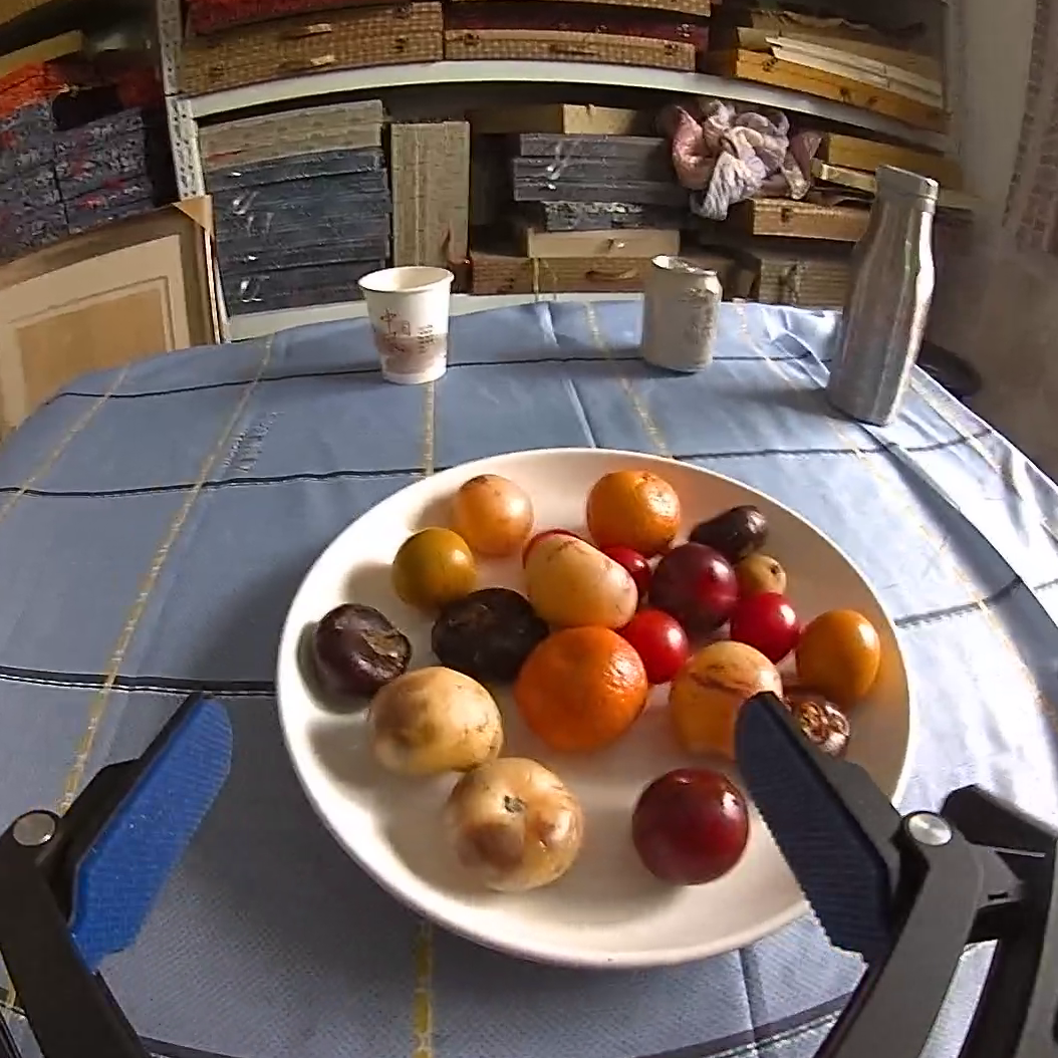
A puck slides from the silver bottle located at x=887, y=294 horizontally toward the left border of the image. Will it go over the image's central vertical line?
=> Yes.
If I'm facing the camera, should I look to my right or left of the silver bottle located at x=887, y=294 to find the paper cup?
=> Right.
